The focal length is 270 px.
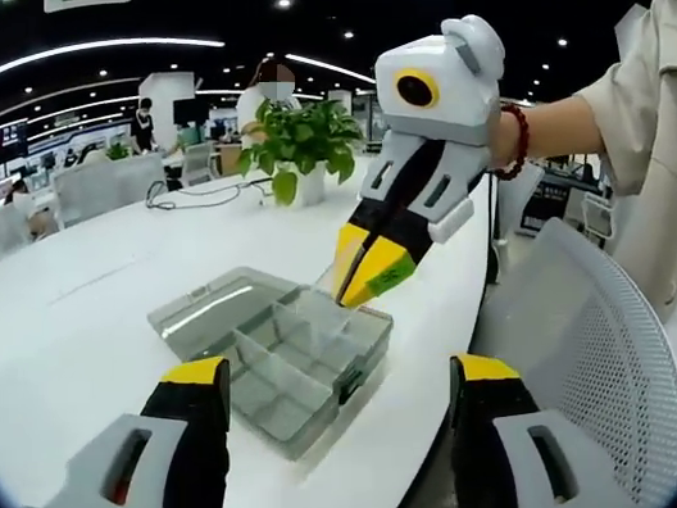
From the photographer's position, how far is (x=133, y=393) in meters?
0.190

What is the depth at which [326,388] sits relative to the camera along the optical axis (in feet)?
0.572

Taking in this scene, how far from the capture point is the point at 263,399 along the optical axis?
214mm

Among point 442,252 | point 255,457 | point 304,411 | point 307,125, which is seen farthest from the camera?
point 307,125

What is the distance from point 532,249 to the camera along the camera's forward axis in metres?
0.275

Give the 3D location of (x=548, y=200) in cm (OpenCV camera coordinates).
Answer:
(224.5, -53.8, 221.3)

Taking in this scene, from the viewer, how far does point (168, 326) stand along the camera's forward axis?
0.828 ft

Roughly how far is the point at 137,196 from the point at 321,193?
0.823 metres

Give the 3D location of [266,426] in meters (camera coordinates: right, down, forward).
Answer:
(-0.061, 0.146, 0.189)

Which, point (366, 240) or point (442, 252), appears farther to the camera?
point (442, 252)

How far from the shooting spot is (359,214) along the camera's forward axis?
0.175 meters

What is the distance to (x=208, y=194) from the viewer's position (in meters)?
0.913

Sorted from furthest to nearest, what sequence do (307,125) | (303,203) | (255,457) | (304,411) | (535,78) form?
(535,78), (303,203), (307,125), (304,411), (255,457)

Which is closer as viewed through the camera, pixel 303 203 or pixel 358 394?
pixel 358 394

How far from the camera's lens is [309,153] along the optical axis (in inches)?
26.67

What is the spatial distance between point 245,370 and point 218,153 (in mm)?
4682

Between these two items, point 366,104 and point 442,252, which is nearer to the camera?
point 442,252

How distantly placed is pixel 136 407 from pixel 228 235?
43.2 centimetres

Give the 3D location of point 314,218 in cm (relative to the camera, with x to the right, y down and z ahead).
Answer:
(-5.8, -8.6, 65.6)

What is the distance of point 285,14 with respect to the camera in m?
2.985

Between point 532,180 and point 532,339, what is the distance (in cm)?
116.4

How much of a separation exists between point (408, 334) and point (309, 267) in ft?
0.672

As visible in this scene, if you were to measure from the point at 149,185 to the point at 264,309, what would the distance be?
3.562ft
